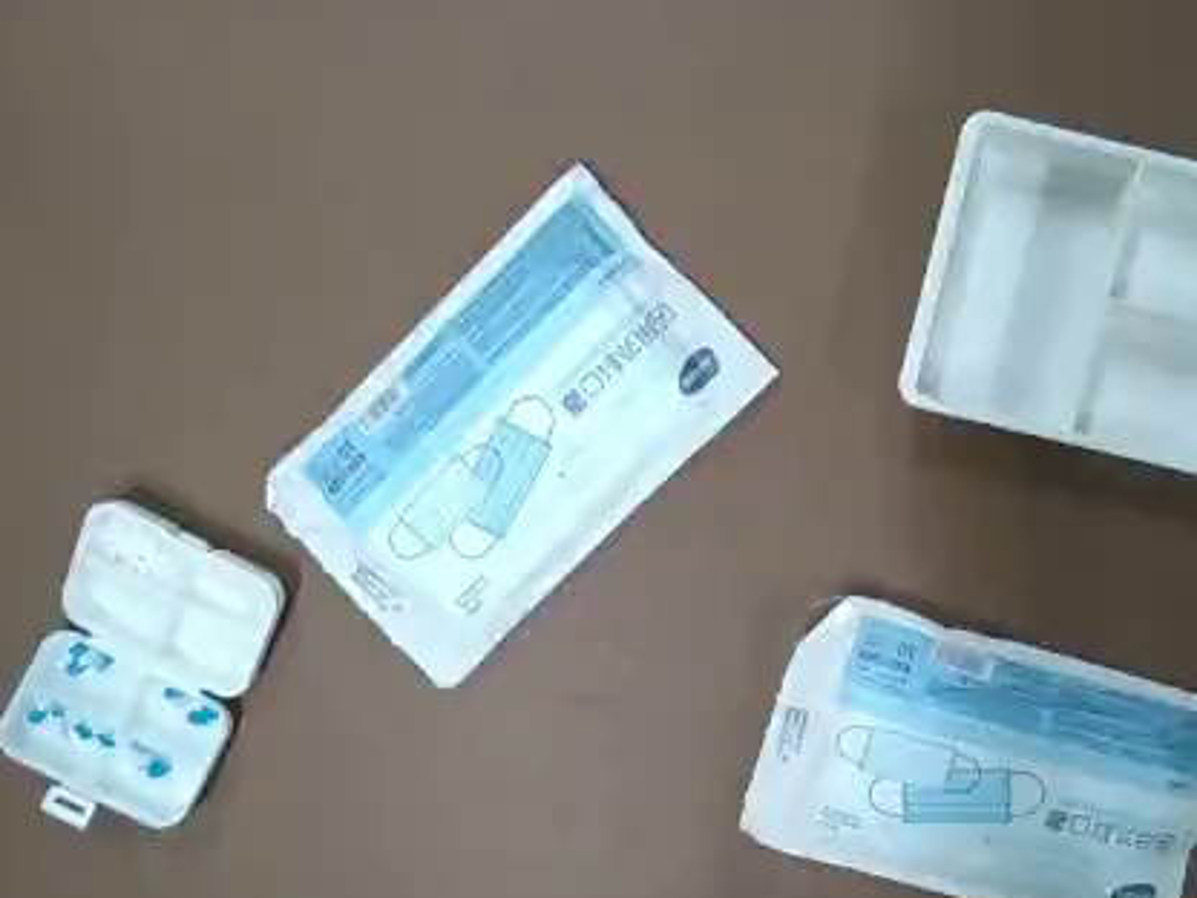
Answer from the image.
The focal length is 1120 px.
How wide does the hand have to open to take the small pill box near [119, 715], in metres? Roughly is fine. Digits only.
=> 0.11
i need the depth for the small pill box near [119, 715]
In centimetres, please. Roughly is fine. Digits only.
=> 60
